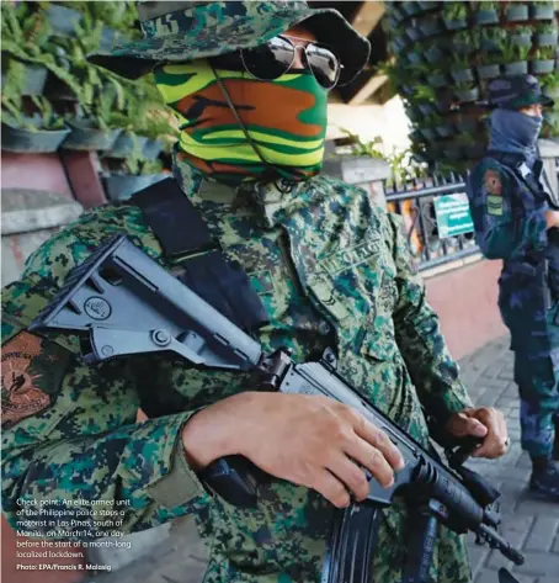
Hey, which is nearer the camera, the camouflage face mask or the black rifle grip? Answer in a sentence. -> The black rifle grip is the nearer one.
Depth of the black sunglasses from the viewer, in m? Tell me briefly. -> Depth: 0.958 meters.
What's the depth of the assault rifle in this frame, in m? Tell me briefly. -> Maybe 0.875 meters.
